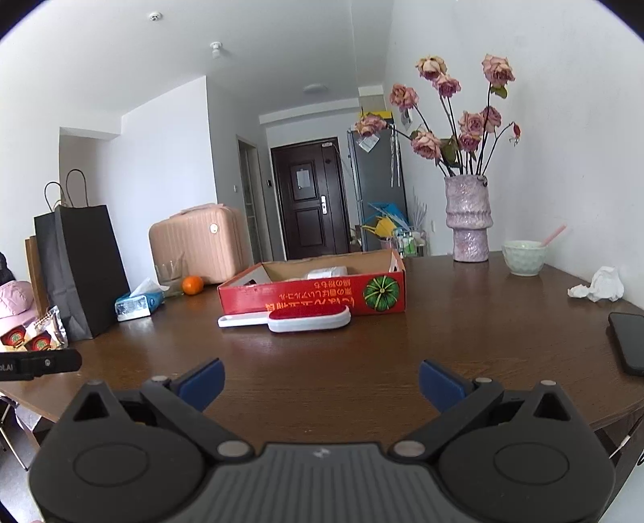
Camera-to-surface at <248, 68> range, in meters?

2.59

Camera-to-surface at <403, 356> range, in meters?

0.34

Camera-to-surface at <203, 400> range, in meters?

0.10

